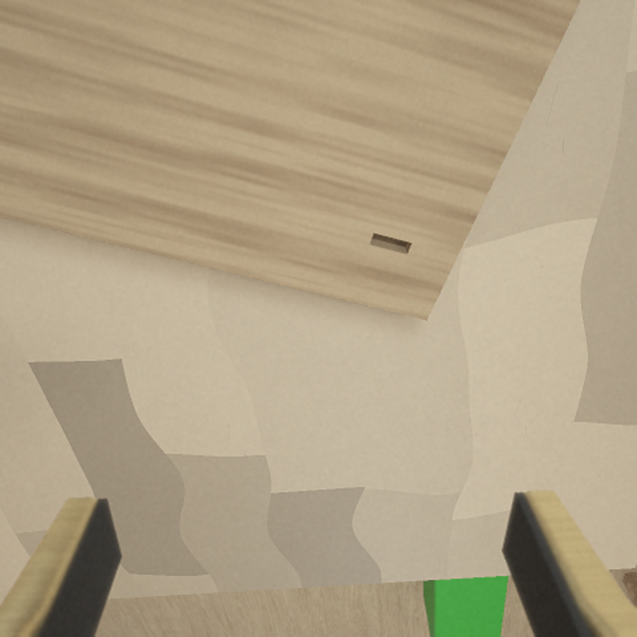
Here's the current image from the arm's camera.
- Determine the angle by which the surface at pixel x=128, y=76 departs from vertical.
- 90 deg
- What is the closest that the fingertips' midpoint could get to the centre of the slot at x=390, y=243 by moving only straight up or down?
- 41 mm
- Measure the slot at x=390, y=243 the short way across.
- 6 mm
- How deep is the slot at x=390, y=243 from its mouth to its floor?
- 7 mm
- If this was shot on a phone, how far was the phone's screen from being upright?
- 56 deg
